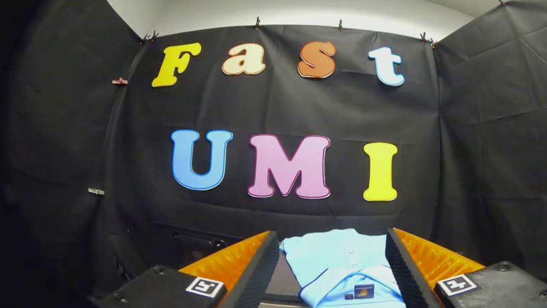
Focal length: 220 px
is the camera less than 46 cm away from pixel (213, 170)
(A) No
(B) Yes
A
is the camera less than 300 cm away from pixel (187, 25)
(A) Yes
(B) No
A
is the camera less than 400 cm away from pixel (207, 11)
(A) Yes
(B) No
A
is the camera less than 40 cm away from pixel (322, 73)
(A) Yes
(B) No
B
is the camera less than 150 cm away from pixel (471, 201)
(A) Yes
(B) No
A
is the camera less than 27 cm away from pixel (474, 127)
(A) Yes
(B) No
B
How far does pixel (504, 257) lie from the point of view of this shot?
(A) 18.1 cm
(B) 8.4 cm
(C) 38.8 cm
C
